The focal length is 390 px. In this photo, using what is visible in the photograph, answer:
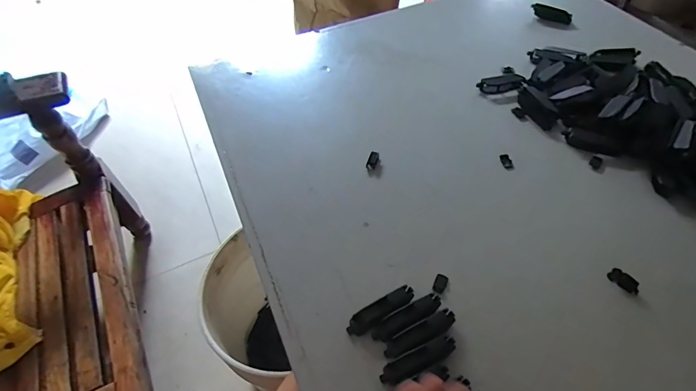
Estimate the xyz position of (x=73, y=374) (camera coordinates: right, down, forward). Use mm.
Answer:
(-439, 287, 624)

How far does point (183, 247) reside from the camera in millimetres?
1134

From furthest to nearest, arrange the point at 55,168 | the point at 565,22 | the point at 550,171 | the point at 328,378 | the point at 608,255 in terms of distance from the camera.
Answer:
1. the point at 55,168
2. the point at 565,22
3. the point at 550,171
4. the point at 608,255
5. the point at 328,378

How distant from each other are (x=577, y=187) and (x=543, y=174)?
4.2 cm

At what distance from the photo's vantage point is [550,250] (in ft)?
1.457

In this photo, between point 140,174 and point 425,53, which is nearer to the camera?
point 425,53

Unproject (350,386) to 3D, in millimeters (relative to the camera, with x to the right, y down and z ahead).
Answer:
(3, 177, 362)

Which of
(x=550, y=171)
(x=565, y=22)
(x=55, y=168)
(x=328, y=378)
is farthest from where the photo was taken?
(x=55, y=168)

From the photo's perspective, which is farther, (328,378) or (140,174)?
(140,174)

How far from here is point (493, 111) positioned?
1.920 feet

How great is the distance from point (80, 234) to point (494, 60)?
86.1cm

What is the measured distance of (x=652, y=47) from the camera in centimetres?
66.9

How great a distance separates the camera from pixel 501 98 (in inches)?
23.71

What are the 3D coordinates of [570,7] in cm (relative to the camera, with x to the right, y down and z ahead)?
(42.7, -36.0, 74.8)

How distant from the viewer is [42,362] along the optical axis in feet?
2.130

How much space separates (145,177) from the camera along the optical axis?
54.31 inches

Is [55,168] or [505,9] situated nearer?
[505,9]

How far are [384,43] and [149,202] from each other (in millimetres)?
976

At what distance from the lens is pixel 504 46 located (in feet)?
2.262

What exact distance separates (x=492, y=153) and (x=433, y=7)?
41.5 centimetres

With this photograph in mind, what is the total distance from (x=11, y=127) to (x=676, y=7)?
2.750 m

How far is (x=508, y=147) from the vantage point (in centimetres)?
53.9

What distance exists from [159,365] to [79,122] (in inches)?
39.43
